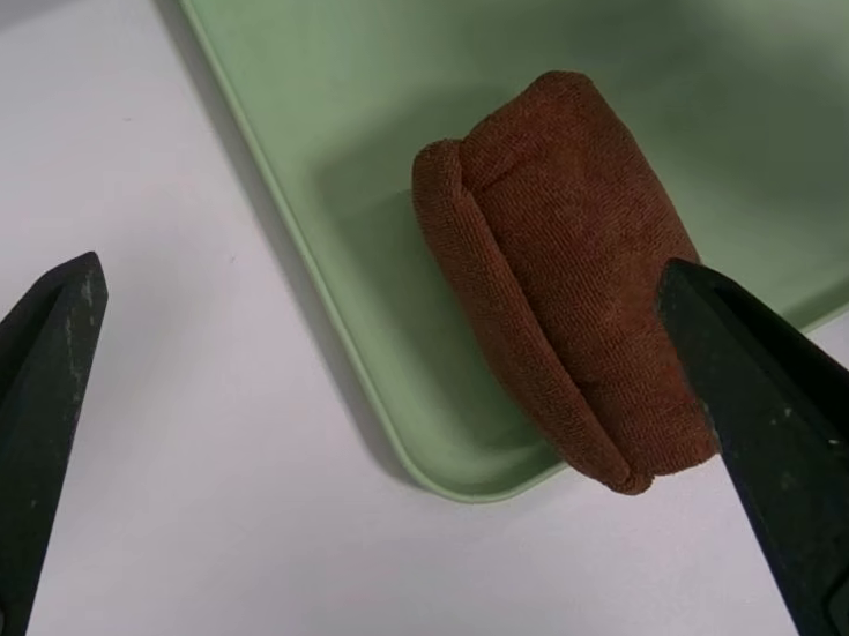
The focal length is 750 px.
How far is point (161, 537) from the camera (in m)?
0.257
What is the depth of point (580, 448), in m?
0.228
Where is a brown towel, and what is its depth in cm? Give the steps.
Pixel: (568, 268)
Opposite edges: (492, 114), (676, 471)
Apparent size = sqrt((676 - 492)^2 + (471 - 114)^2) = 402 px
Physical size ≈ 12.0 cm
Distance from the camera = focal length * physical size / apparent size = 750 * 12.0 / 402 = 22.4 cm
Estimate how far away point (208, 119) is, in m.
0.269
